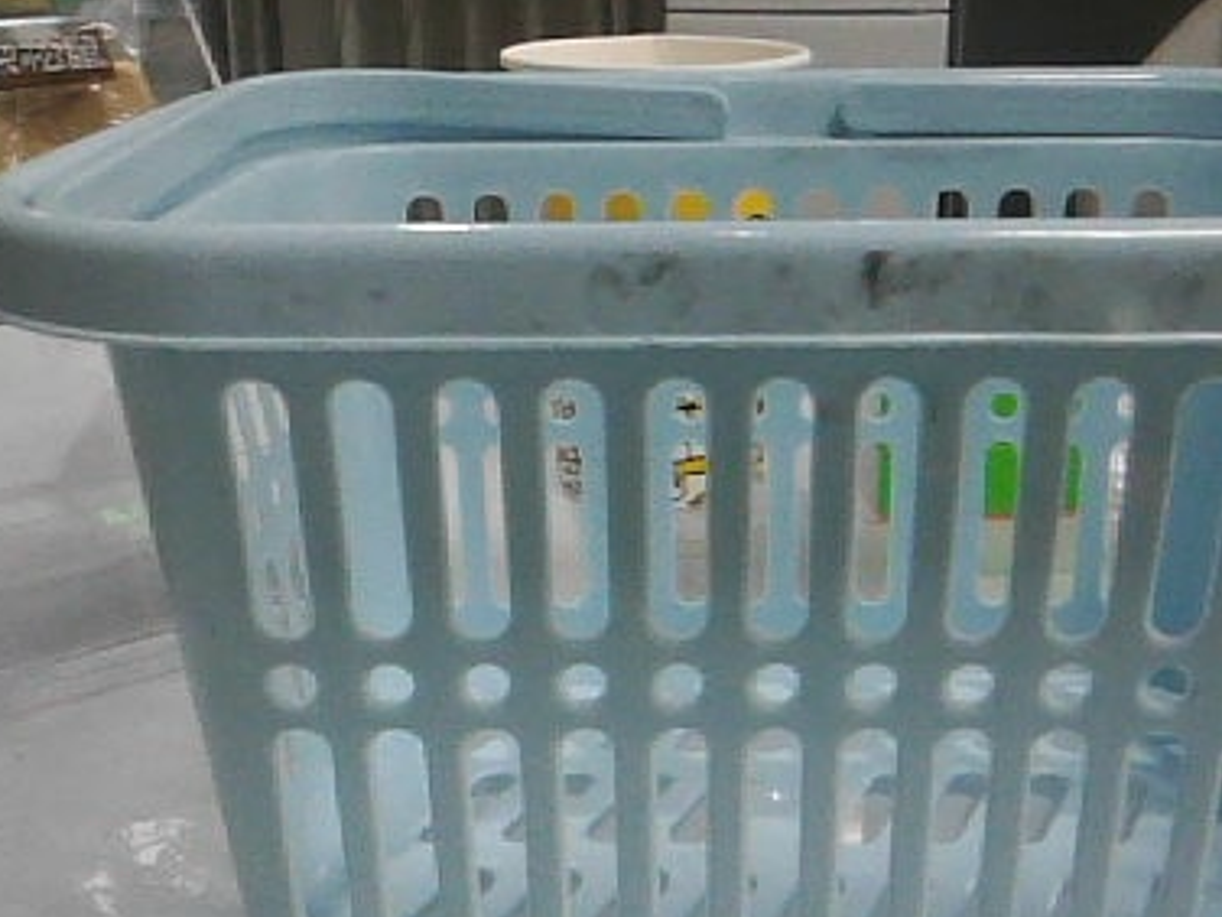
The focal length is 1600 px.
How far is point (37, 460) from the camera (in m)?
0.72
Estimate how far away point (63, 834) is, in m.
0.44
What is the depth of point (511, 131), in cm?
46.3
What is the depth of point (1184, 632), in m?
0.31
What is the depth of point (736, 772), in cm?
32.4
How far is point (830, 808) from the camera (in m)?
0.33
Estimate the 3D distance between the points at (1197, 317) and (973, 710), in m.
0.09
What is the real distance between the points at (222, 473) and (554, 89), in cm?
20.9
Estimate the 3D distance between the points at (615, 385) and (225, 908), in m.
0.19
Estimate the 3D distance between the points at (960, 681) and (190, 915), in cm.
20.8
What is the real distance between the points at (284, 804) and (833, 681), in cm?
11.7
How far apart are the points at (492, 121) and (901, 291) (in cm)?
24.3
